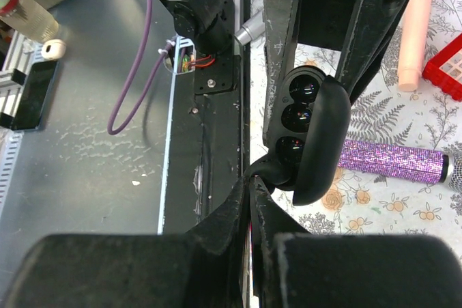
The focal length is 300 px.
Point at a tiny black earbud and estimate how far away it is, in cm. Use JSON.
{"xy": [270, 169], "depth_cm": 15.1}
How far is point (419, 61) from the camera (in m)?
0.401
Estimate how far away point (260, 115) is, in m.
0.470
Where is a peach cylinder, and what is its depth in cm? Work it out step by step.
Position in the image: (415, 28)
Edge pixels: (401, 33), (425, 36)
Apparent size = √((425 − 401)² + (36 − 33)²) = 24 px
Physical size ≈ 3.2 cm
Depth = focal length × physical size ÷ apparent size = 300 × 3.2 ÷ 24 = 40.0 cm
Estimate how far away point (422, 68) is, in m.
0.419
